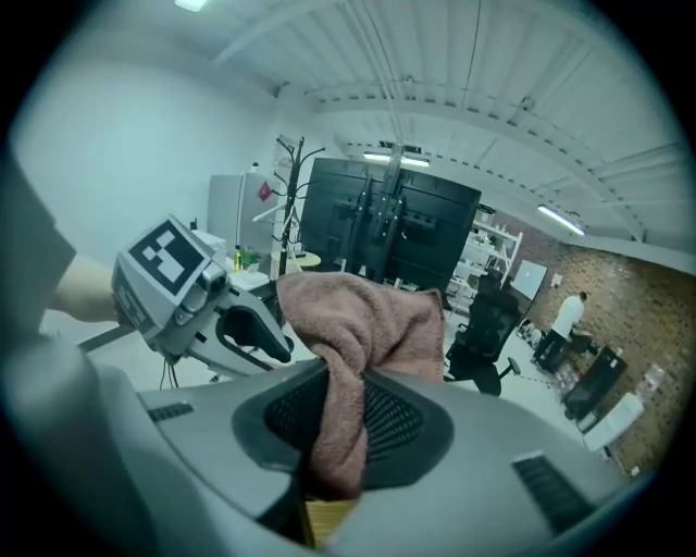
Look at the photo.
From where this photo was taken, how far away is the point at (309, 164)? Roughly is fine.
Close to 225 cm.
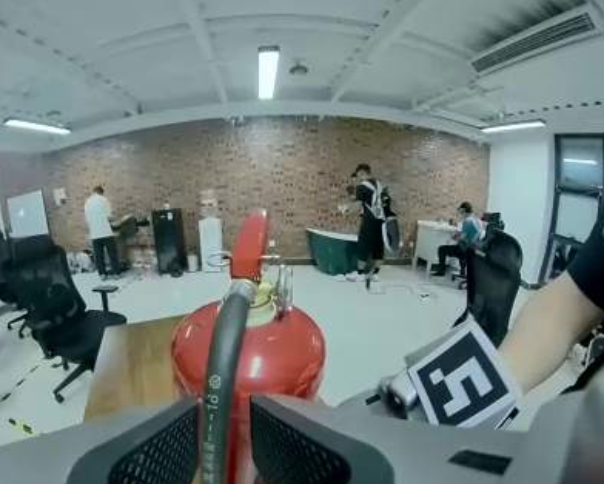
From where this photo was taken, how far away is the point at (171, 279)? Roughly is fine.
Close to 306 cm.
